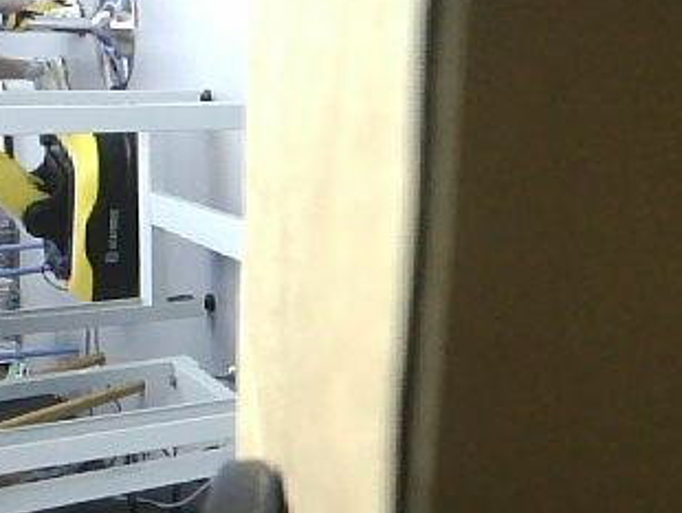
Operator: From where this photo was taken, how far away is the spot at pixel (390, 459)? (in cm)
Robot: 7.9 centimeters
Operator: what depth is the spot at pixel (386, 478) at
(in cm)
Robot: 7.9 centimeters
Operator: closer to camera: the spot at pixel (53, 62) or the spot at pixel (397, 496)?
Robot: The spot at pixel (397, 496)
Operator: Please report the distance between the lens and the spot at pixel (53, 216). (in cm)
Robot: 245.3 centimeters
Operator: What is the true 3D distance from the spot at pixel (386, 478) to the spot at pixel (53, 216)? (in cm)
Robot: 246.6 centimeters
